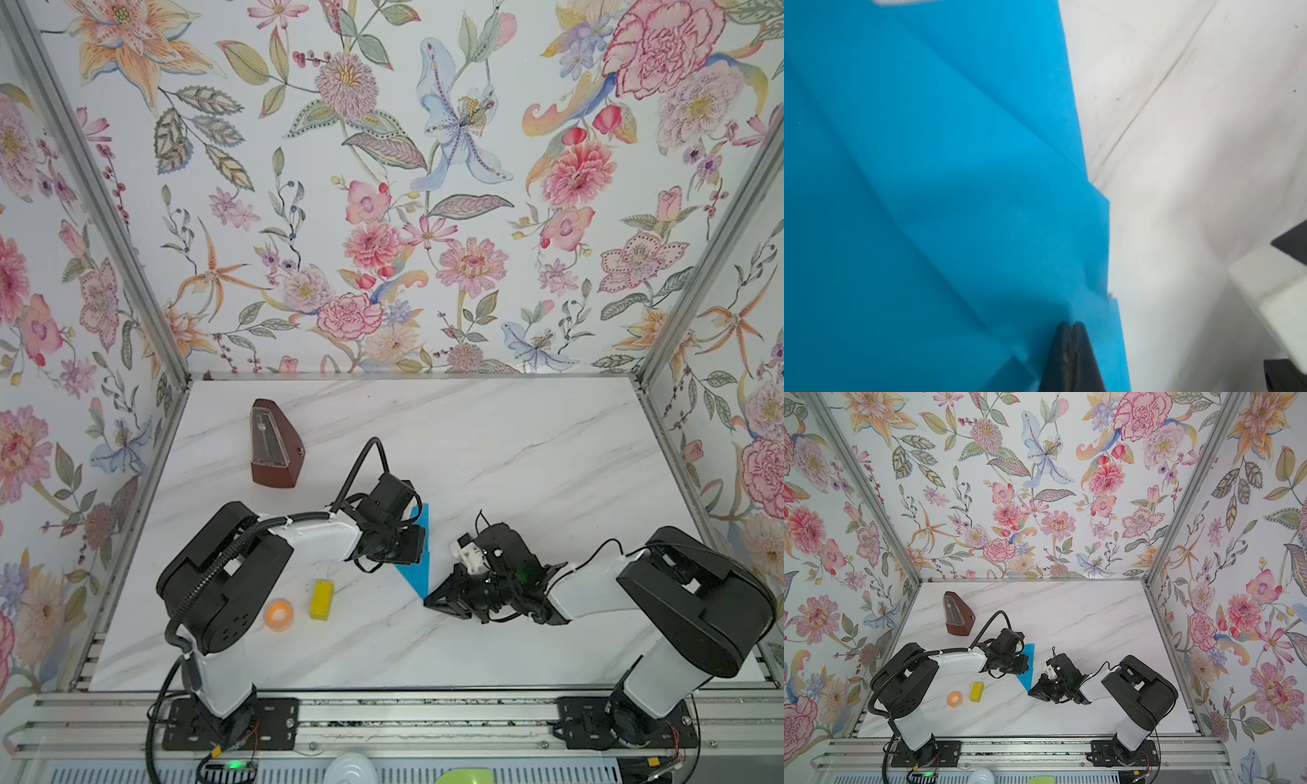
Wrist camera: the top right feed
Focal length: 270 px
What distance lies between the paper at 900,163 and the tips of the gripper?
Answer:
roughly 76 millimeters
